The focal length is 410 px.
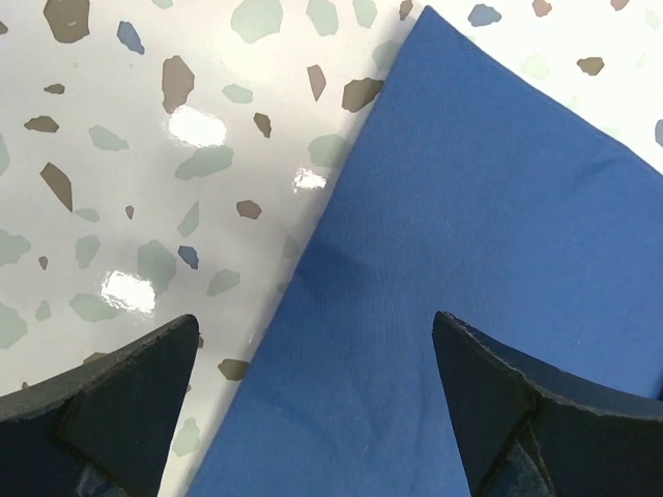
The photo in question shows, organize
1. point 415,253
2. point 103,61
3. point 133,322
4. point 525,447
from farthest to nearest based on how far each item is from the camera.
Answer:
point 415,253 → point 133,322 → point 103,61 → point 525,447

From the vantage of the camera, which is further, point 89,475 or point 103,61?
point 103,61

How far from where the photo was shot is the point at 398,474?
0.698 ft

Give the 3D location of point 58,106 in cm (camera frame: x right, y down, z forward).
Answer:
(-10.3, -5.4, 14.7)

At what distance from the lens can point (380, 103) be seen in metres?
0.172

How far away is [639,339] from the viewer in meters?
0.232

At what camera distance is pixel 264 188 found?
0.170 meters

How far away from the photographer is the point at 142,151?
6.15 inches

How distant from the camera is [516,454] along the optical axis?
0.083 metres

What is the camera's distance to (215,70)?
0.512ft

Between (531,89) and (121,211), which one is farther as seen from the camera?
(531,89)

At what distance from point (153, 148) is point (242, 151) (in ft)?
0.112

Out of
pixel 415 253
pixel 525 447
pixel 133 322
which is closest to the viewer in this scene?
pixel 525 447

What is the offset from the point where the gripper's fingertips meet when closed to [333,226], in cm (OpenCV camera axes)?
(0.6, -3.6, 3.1)

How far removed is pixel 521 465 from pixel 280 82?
151mm

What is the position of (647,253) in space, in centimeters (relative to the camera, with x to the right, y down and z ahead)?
(17.2, 0.1, 22.1)

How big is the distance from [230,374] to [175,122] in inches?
4.34

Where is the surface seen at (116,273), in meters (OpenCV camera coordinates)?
(-0.090, 0.009, 0.163)

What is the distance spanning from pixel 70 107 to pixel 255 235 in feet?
0.271

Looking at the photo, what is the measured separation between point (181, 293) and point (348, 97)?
0.356ft

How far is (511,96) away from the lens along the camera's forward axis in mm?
185

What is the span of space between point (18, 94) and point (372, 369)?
0.182 m

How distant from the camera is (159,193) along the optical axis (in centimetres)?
16.1

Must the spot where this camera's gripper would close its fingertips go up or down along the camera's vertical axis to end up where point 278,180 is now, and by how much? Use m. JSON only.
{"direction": "up", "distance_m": 0.054}

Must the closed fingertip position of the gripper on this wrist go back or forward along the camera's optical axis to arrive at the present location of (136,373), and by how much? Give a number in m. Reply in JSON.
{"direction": "back", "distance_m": 0.048}

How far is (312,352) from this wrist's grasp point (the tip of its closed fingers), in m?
0.047

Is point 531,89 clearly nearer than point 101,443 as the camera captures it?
No
